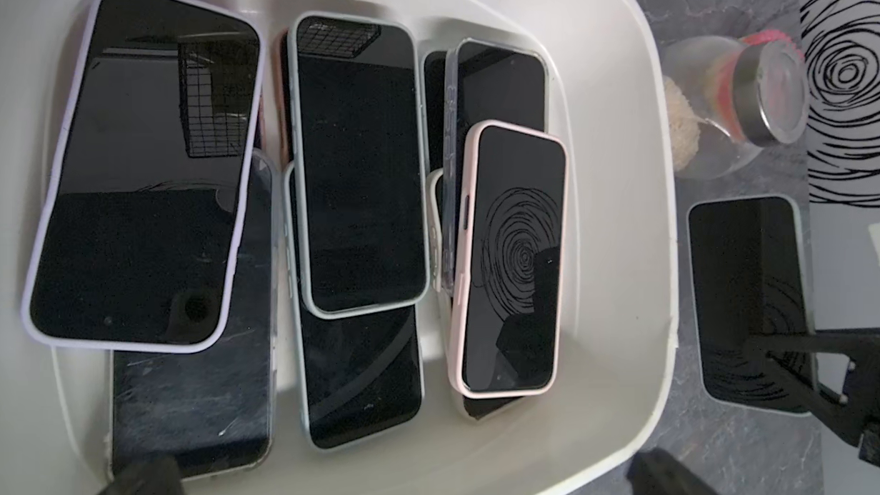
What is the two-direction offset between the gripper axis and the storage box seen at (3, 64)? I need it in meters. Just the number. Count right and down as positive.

[-0.141, -0.052]

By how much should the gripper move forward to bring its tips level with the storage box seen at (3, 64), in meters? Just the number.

0.110

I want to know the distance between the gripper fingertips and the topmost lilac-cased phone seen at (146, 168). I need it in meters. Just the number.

0.172

